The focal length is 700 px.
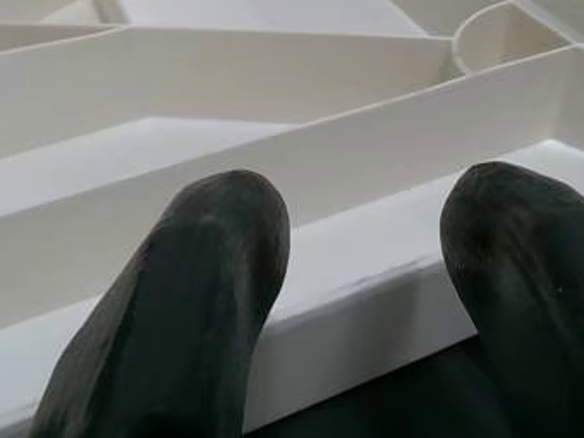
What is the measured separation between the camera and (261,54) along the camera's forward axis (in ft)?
0.60

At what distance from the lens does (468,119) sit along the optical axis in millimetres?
169

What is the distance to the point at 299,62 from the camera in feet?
0.61

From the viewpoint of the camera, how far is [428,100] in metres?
0.16

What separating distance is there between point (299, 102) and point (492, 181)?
111 millimetres

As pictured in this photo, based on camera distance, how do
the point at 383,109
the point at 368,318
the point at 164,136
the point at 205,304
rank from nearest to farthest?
the point at 205,304 < the point at 368,318 < the point at 383,109 < the point at 164,136

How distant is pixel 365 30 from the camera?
0.23 metres

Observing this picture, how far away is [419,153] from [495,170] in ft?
0.27

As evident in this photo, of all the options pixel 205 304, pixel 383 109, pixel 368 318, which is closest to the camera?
pixel 205 304

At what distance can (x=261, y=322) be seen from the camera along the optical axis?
0.307ft

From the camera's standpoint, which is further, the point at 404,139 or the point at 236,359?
the point at 404,139

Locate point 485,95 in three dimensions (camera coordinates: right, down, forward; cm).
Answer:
(4.7, -3.0, 16.6)

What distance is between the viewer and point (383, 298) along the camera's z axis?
12.3 centimetres

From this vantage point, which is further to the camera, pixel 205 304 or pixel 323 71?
pixel 323 71

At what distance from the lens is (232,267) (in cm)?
7.3

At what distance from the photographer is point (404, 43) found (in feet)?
0.60

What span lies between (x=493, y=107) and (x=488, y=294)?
0.10 metres

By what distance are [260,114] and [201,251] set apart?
5.00 inches

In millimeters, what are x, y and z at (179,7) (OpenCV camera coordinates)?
(-40, -75, 245)

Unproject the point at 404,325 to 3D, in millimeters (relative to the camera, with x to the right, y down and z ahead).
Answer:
(21, 20, 132)

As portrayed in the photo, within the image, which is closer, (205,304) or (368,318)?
(205,304)

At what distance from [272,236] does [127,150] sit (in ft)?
0.34
